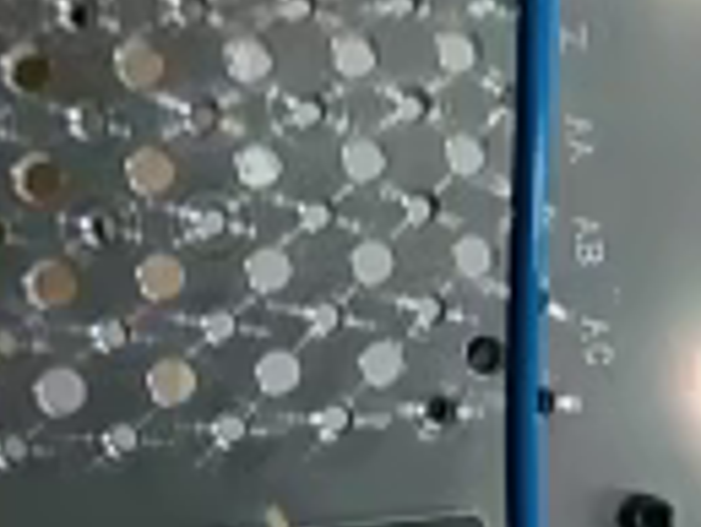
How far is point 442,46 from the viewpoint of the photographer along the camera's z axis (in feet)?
1.049

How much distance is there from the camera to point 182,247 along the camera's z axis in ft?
1.035

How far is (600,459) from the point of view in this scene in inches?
12.50

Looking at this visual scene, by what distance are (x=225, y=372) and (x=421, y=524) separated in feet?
0.155

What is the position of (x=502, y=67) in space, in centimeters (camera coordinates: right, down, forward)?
(2.9, -3.8, 31.9)

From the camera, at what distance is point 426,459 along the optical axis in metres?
0.316

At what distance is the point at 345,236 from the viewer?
317 mm

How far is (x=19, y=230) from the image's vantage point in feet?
1.030

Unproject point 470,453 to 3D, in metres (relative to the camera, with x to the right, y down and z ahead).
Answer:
(0.023, 0.037, 0.316)

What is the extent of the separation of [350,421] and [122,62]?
3.12 inches

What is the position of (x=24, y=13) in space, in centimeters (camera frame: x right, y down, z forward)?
(-5.9, -4.5, 31.6)

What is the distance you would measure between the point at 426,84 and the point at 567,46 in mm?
29

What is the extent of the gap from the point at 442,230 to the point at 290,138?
0.110 ft

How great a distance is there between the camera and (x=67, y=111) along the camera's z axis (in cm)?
31.5

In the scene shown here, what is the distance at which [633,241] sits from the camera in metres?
0.320

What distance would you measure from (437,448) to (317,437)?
23mm

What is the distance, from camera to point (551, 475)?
0.317 meters
